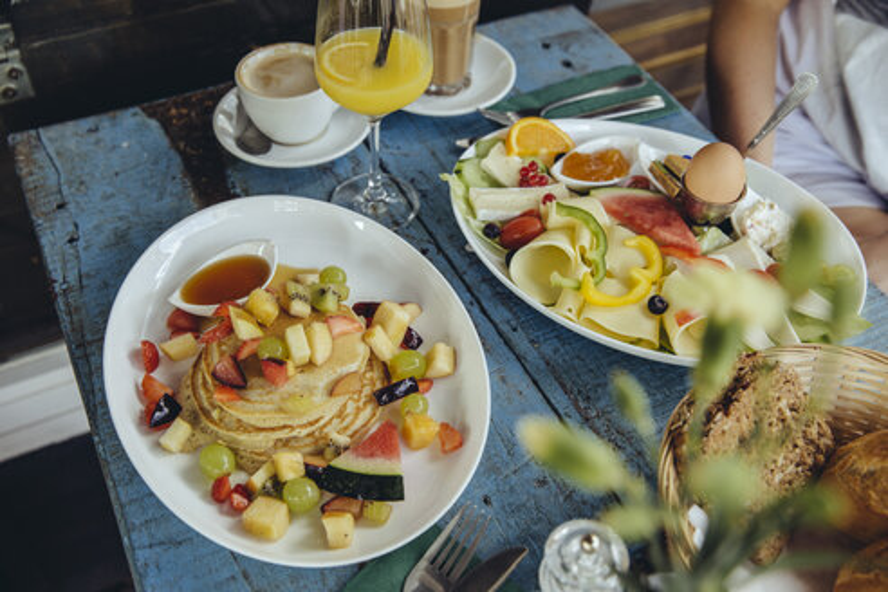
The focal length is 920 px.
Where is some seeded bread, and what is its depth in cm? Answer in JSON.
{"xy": [771, 421], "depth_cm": 58.6}
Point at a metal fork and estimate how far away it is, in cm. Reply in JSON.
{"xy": [565, 101], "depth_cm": 92.2}
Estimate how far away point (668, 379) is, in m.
0.726
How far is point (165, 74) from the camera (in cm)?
102.1
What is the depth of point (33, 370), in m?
1.082
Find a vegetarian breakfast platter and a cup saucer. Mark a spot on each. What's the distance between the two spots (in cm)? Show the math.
Vegetarian breakfast platter: at (634, 230), depth ≈ 78.4 cm
Cup saucer: at (298, 154), depth ≈ 84.6 cm
Gap in the image plane ≈ 30.6 cm
Depth gap = 84.6 - 78.4 = 6.2 cm
Straight-line distance = √(gap in the image plane² + depth gap²) = √(30.6² + 6.2²) = 31.2 cm
